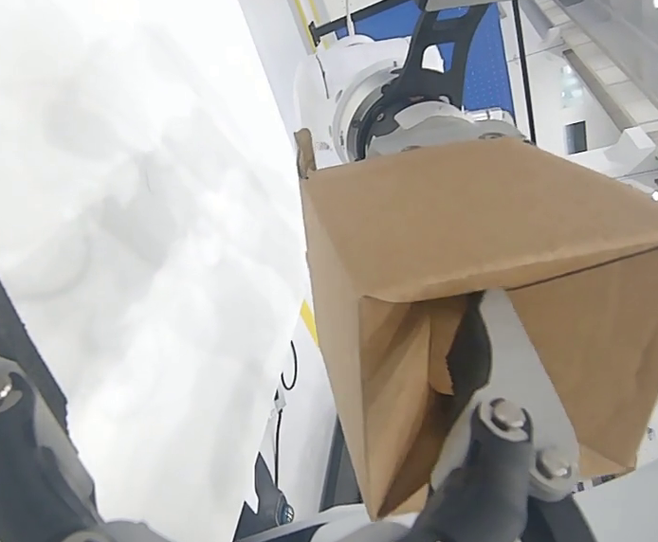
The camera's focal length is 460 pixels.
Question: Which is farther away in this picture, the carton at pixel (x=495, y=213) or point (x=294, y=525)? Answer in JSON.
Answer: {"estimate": "point (x=294, y=525)"}

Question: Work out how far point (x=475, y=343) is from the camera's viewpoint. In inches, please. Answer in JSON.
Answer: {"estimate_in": 4.5}

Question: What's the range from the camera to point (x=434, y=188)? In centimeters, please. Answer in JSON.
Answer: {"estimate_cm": 14.3}

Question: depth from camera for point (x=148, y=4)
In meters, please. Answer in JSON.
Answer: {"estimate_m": 0.391}

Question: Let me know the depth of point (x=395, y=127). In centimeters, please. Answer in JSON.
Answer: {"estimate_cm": 25.0}

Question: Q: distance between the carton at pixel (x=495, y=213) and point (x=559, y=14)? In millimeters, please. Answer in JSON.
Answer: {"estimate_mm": 7513}

